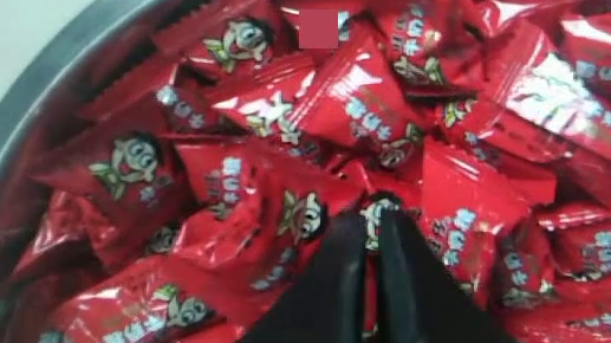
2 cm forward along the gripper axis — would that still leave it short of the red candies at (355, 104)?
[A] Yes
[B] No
[A] Yes
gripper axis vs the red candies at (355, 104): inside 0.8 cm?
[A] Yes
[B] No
[B] No
